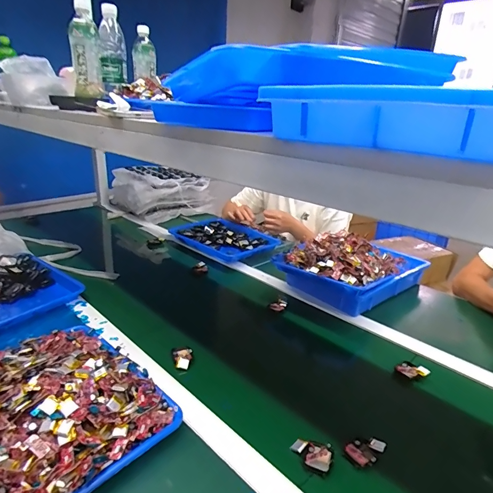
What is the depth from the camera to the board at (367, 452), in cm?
50.7
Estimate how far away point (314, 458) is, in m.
0.487
